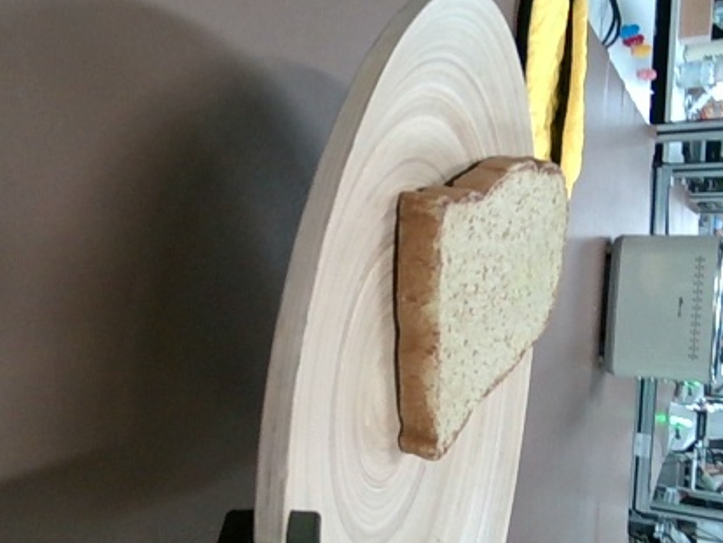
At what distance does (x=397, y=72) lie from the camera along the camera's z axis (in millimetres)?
202

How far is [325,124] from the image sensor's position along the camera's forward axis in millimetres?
353

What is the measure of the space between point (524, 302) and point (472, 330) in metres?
0.054

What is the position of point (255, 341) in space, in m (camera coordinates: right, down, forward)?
(-0.048, 0.032, 0.300)

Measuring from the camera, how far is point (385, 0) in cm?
41.2

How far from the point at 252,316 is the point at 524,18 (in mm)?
479

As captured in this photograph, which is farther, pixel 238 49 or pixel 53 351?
pixel 238 49

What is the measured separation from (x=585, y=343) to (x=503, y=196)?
864mm

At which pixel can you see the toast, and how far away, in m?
(482, 306), 0.265 m

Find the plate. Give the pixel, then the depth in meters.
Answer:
[360,421], 0.223 meters

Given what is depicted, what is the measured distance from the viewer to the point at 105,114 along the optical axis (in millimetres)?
224

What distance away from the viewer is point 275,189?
12.34 inches

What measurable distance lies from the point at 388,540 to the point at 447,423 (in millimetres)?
49

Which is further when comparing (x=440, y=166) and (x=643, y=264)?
(x=643, y=264)

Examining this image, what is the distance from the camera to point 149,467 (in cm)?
24.2

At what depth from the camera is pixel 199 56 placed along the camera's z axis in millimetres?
267

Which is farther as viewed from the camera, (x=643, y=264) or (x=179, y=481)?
(x=643, y=264)

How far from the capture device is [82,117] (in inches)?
8.51

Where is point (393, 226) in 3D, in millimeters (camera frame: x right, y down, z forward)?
(10, -15, 232)
